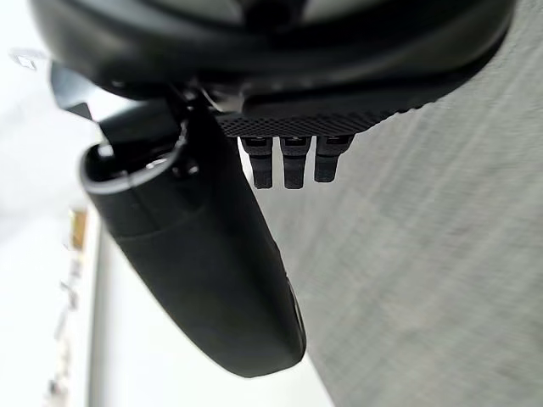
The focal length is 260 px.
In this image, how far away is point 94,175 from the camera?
4.5cm

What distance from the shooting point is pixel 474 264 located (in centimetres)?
53.5

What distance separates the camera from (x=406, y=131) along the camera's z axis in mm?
680

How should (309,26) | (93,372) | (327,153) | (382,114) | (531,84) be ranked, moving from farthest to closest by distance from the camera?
(93,372) > (531,84) > (327,153) > (382,114) > (309,26)

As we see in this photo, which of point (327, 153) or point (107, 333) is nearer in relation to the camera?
point (327, 153)

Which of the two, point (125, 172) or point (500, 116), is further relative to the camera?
point (500, 116)

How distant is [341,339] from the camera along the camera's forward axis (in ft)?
2.680

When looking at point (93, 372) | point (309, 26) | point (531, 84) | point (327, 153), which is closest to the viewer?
point (309, 26)

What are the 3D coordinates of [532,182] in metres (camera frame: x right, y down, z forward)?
(0.479, -0.046, 0.468)

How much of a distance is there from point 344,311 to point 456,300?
33.2 cm

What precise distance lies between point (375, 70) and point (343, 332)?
0.895m

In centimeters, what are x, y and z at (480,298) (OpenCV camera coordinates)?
(42.3, 18.8, 52.3)

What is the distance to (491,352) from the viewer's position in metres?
0.498

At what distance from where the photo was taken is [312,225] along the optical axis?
96.8cm

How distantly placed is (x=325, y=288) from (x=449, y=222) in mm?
456

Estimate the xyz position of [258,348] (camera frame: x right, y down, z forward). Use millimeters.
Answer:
(-4, 35, 63)

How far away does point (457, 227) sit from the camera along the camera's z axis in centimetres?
56.7

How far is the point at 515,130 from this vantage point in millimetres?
494

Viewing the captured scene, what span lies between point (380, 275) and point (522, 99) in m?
0.500

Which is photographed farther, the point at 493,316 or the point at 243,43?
the point at 493,316

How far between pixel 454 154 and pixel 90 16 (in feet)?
2.314

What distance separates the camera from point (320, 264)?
92.1 cm

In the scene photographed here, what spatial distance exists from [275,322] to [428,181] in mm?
684
